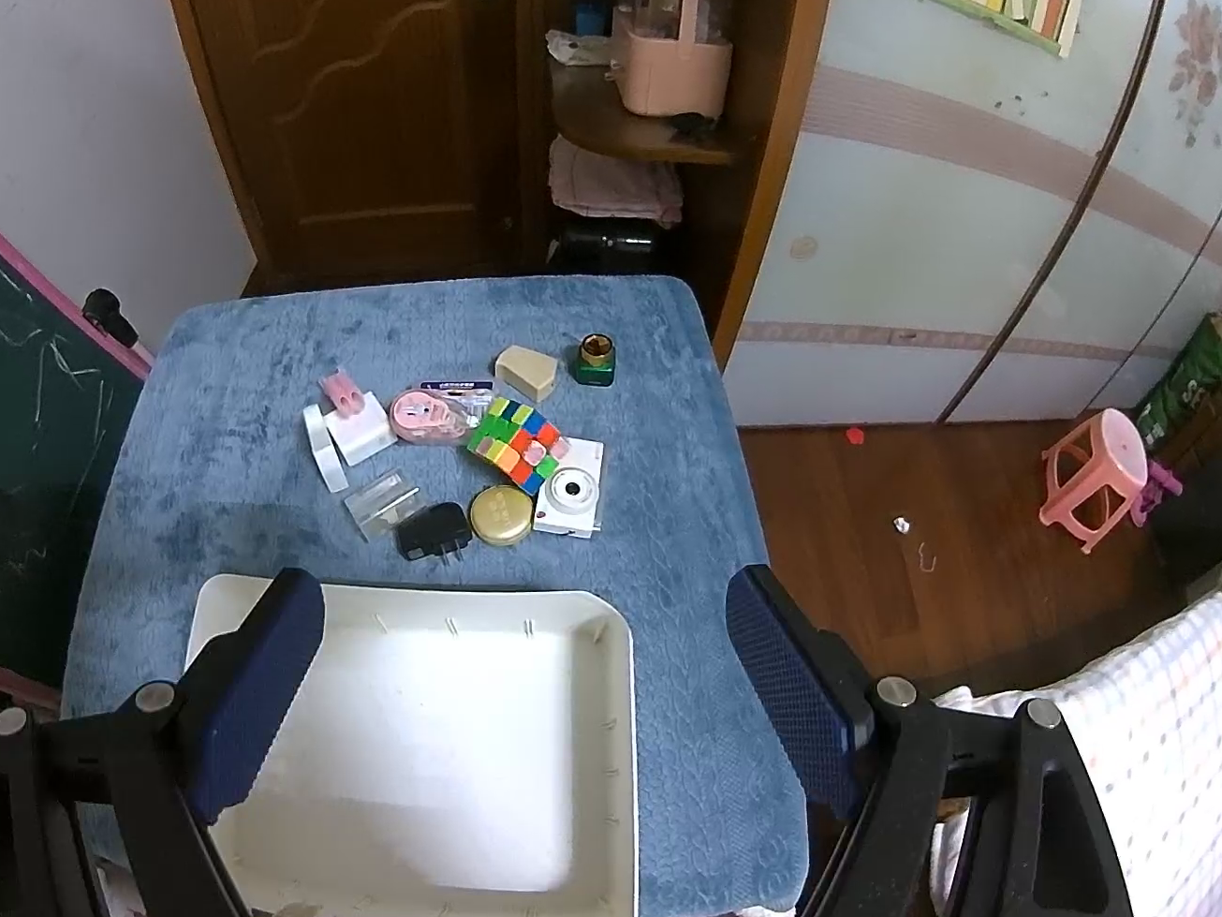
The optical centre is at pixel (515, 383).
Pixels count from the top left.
Estimate the offset from the camera to the black plug adapter in centimeters, expressed along x forward, y left, z up.
(46.7, 7.6, -9.3)

